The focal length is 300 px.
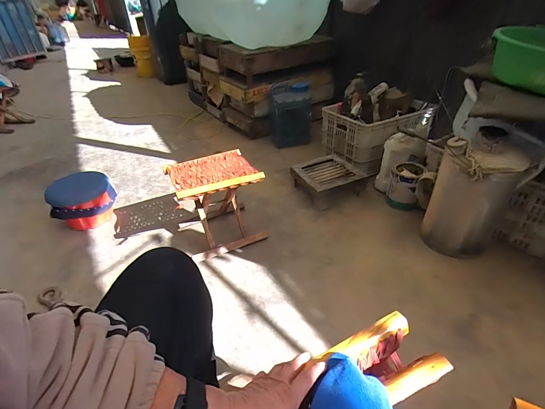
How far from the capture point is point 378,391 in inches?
14.58

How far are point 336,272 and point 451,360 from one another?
0.389 metres

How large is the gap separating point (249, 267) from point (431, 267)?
641 mm

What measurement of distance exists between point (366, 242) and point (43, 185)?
1.512m

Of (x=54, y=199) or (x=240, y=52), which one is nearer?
(x=54, y=199)

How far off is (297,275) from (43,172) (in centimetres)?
143.5

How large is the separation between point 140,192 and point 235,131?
811 mm

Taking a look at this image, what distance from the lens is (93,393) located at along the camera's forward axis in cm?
27.2

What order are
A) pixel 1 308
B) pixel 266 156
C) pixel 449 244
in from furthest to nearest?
pixel 266 156 → pixel 449 244 → pixel 1 308

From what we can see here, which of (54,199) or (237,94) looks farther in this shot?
(237,94)

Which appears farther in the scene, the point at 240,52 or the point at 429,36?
the point at 240,52

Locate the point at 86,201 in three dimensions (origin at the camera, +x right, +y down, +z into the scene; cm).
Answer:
(-75.6, -1.0, 120.0)

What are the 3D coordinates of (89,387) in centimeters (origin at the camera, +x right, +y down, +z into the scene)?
(-17.0, 16.9, 27.3)

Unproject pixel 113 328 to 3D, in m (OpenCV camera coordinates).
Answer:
(-0.179, 0.139, 0.332)

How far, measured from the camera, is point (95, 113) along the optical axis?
244.3 cm

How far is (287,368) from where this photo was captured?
1.364 feet

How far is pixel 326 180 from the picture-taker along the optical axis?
4.428ft

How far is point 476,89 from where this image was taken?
104.2 centimetres

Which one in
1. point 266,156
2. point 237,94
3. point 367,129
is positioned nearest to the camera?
point 367,129

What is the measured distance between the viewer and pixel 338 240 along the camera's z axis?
116.5 cm

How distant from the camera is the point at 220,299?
99.0cm

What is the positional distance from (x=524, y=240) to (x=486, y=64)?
0.623m

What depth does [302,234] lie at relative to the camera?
1207 millimetres
